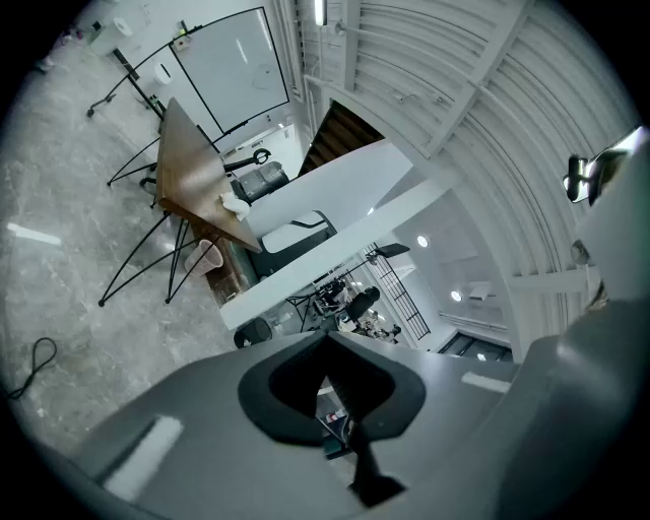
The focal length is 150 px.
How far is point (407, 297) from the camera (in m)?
7.12
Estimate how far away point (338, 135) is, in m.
2.44
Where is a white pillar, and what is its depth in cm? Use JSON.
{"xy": [384, 219], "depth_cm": 128.7}
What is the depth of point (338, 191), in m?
2.27
